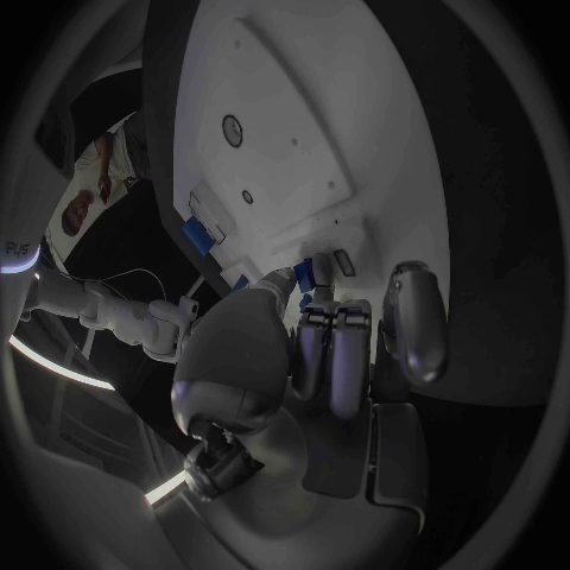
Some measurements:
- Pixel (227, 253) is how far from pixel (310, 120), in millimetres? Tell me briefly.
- Straight line: 238 mm.
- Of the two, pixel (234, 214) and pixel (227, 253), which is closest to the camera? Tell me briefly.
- Closer: pixel (234, 214)
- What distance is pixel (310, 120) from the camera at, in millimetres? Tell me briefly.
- Looks like 66 mm.
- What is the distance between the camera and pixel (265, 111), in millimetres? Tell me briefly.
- Depth: 73 mm.
